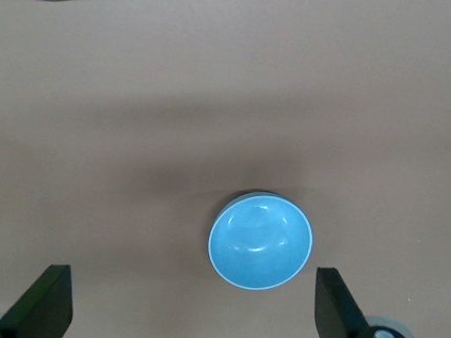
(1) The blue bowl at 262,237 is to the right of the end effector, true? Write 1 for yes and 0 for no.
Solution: 1
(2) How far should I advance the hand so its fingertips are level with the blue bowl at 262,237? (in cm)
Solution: 39.6 cm more.
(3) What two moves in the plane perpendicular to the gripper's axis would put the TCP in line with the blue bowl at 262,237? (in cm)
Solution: It's 6.6 cm to the right and 13.5 cm down.
